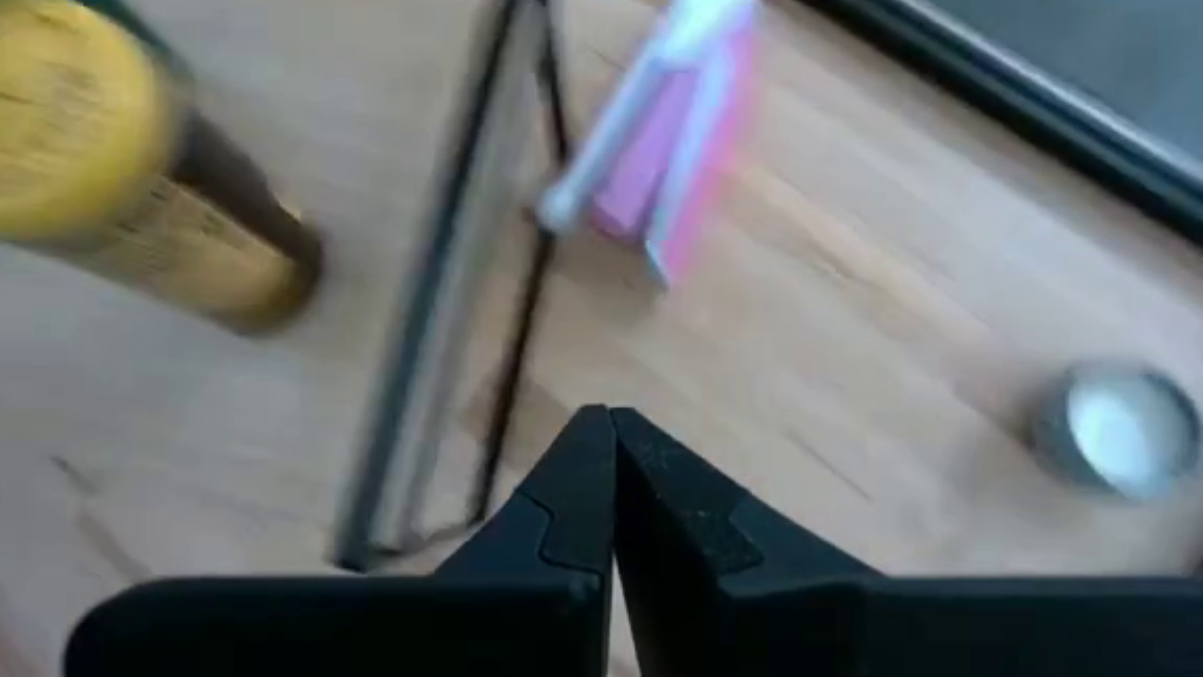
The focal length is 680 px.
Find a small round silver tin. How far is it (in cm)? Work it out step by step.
Position in the image: (1116, 423)
Edge pixels: (1097, 492), (1135, 366)
Apparent size = sqrt((1135 - 1097)**2 + (492 - 366)**2) = 132 px
Physical size ~ 6.2 cm
Depth = focal length * physical size / apparent size = 680 * 6.2 / 132 = 31.9 cm
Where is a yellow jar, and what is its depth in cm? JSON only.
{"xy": [55, 128], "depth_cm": 20.4}
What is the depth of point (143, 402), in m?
0.373
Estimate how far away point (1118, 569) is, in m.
0.325
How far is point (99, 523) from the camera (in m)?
0.360
